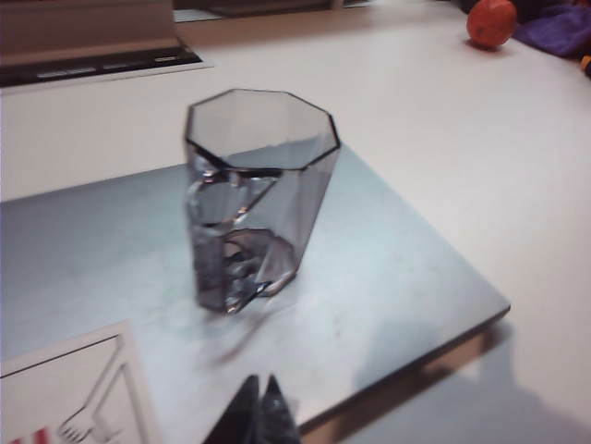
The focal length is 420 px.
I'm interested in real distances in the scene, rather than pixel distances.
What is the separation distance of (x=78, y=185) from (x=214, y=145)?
14.5 centimetres

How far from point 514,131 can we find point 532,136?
0.067ft

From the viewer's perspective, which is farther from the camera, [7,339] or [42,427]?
[7,339]

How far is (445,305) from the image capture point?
276mm

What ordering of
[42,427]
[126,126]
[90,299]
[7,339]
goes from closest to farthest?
1. [42,427]
2. [7,339]
3. [90,299]
4. [126,126]

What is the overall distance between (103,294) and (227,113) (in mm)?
128

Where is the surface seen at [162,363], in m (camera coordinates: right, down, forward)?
(-0.074, 0.074, 0.221)

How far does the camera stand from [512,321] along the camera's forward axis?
0.978 feet

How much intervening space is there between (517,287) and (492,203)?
103mm

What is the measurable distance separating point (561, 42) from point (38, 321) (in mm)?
866

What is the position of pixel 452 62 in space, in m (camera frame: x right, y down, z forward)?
(0.231, -0.250, 0.655)

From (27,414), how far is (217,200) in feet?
0.44

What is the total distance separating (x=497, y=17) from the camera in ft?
2.18

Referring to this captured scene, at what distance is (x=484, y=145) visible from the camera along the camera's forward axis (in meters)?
0.48

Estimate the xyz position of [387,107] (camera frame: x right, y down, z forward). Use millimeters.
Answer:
(103, -141, 515)

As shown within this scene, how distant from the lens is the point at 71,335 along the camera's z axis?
0.23 metres

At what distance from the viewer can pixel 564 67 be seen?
702mm

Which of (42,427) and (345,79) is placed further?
(345,79)

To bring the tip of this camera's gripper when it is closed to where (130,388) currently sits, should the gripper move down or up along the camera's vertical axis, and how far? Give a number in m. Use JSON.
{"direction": "down", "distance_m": 0.044}

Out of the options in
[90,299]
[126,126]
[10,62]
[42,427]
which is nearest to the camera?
[42,427]

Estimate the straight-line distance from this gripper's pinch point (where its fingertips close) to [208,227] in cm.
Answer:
11.1

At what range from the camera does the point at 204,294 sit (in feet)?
0.79

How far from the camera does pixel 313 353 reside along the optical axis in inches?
9.36

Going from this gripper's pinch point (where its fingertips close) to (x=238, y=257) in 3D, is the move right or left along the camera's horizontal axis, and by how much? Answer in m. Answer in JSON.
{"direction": "left", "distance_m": 0.024}

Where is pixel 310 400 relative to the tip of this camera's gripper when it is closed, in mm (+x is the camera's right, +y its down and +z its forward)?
(13, 54, 123)

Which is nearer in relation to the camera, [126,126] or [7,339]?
[7,339]

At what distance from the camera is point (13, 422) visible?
0.19 meters
